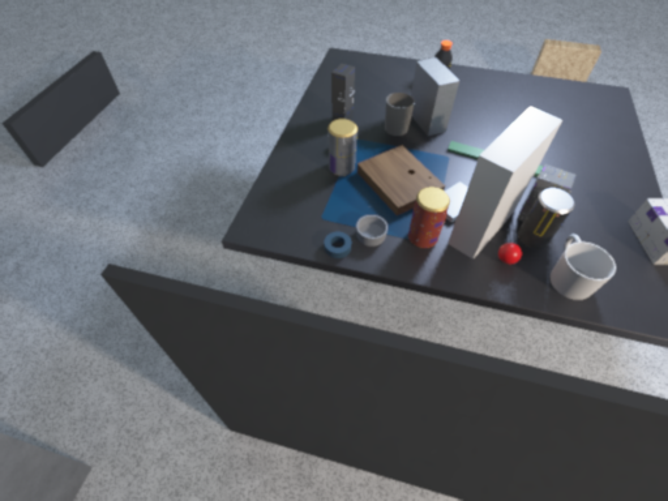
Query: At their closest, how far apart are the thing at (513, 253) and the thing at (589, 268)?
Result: 66 mm
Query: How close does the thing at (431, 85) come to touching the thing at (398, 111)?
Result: 30 mm
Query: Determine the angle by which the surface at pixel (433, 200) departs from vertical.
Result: 90 deg
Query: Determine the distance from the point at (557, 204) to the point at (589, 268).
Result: 152 mm
